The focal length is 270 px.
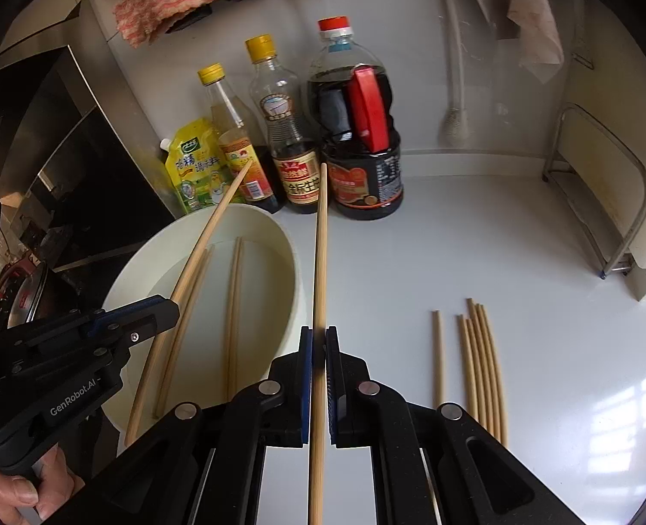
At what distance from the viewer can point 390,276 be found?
29.2 cm

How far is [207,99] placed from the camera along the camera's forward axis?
31.8cm

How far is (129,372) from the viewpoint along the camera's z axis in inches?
9.96

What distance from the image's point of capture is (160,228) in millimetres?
428

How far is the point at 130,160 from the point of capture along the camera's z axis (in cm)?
30.8

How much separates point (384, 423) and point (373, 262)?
0.843ft

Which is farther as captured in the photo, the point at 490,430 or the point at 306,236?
the point at 306,236

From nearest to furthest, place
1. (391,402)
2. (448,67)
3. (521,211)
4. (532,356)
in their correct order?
(391,402) < (532,356) < (448,67) < (521,211)

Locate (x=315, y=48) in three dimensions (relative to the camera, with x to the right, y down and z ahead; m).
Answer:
(-0.008, -0.275, 0.258)

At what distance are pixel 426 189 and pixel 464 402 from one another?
11.73 inches

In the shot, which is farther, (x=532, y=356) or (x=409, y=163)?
(x=409, y=163)

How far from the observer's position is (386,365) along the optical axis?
232 millimetres

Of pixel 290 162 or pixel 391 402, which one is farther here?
pixel 290 162

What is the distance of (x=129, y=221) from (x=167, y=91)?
0.845 ft

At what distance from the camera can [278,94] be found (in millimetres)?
248

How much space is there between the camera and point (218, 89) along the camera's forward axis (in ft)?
0.854

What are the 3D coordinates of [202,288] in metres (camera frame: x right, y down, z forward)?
(-0.152, 0.032, 0.310)

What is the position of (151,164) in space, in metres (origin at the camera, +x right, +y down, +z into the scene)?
(-0.284, -0.169, 0.353)

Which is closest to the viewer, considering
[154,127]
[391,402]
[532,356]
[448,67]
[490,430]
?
[391,402]

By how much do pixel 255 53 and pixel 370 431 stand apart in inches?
13.00

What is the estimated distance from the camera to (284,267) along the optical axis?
301 millimetres

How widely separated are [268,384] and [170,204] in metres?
0.437

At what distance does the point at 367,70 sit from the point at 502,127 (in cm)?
25.1
